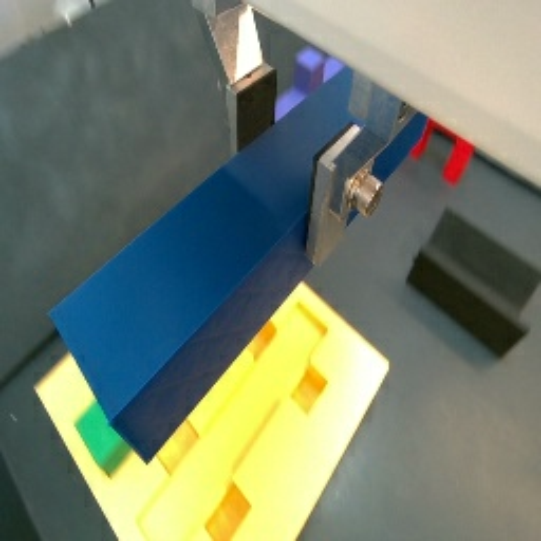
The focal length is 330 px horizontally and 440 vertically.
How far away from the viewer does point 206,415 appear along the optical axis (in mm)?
287

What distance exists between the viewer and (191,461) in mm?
279

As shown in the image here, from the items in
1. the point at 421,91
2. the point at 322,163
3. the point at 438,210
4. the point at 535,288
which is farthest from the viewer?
the point at 438,210

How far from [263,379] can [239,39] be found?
0.750 ft

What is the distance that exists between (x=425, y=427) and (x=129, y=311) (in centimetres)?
32.3

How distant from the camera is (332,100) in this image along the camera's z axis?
177mm

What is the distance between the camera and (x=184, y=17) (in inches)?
17.52

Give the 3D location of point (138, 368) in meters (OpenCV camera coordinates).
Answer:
(-0.040, 0.023, 0.105)

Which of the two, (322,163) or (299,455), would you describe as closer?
(322,163)

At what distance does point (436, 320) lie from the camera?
387 millimetres

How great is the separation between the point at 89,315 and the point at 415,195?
0.467m

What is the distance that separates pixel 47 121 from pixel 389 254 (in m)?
0.424

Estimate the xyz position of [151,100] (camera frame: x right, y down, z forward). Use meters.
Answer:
(-0.146, -0.167, 0.424)

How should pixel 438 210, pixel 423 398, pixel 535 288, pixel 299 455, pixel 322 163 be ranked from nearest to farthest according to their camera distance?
pixel 322 163, pixel 299 455, pixel 423 398, pixel 535 288, pixel 438 210

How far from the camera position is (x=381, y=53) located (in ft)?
0.213

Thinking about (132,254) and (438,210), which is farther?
(438,210)

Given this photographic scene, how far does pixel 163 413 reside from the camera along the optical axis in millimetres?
120

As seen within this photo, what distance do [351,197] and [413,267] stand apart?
0.997 ft

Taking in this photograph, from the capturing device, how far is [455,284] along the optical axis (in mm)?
359

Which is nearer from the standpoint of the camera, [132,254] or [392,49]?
[392,49]

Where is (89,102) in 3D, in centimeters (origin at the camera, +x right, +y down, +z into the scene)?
(-20.5, -15.1, 38.6)

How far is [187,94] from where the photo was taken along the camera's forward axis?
1.477 feet

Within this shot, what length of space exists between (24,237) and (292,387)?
12.23 inches
